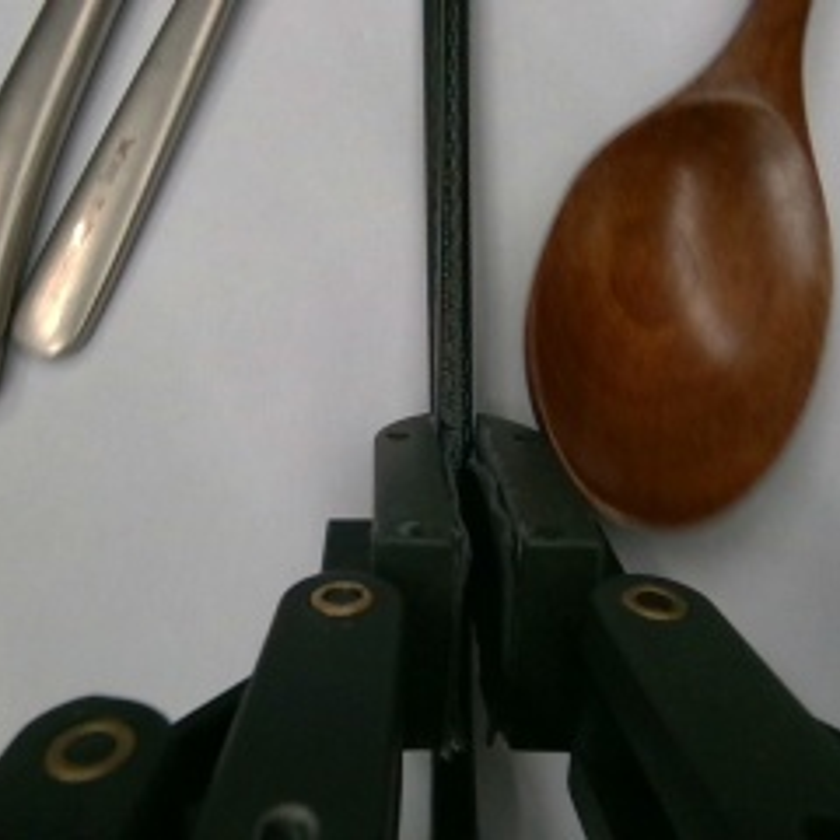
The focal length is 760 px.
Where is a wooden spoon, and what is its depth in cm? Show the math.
Pixel: (684, 292)
Edge pixels: (540, 264), (831, 264)
Size in the image = 831 − 540 = 291 px
Physical size ≈ 3.9 cm
Distance = focal length × physical size / size in the image = 760 × 3.9 / 291 = 10.2 cm
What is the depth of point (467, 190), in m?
0.12
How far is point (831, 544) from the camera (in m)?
0.10
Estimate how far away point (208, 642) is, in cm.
10.9
